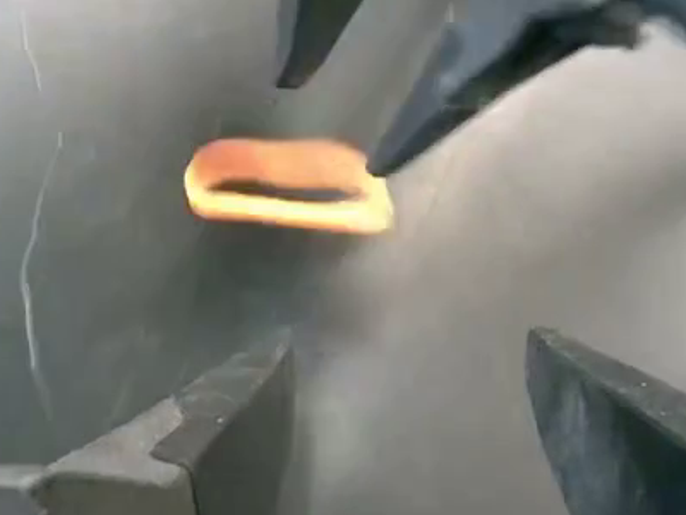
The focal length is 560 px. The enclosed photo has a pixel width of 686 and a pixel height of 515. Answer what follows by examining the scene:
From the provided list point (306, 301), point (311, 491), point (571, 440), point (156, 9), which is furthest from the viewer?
point (156, 9)

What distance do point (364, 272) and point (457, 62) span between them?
10.3 centimetres

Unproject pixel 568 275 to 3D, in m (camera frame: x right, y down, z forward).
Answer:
(0.103, 0.008, 0.250)

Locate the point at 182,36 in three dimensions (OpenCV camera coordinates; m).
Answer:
(-0.067, -0.093, 0.236)

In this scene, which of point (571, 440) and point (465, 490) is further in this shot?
point (465, 490)

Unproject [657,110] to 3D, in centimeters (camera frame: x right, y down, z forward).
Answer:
(18.3, -8.5, 31.4)

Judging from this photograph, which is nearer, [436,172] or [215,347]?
[215,347]

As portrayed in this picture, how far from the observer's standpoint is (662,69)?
1.085ft

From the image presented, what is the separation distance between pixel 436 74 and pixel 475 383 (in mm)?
127

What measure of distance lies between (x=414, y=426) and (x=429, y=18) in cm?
20.5

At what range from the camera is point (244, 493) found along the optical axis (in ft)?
0.247

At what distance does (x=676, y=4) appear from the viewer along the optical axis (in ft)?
0.312

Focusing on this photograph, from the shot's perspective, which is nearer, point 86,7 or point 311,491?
point 311,491

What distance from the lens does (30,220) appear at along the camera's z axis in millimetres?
191

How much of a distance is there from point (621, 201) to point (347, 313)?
16.3 cm

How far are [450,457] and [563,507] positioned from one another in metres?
0.050

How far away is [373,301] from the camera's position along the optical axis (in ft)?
0.710

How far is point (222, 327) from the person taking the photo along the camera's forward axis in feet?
0.644

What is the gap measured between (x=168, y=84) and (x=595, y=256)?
205 mm

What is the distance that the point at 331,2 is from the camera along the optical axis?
171 millimetres

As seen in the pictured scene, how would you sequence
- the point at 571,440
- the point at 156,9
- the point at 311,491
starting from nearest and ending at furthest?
1. the point at 571,440
2. the point at 311,491
3. the point at 156,9

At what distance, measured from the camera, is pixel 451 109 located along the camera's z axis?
14.2 cm

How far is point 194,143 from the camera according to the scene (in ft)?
0.719
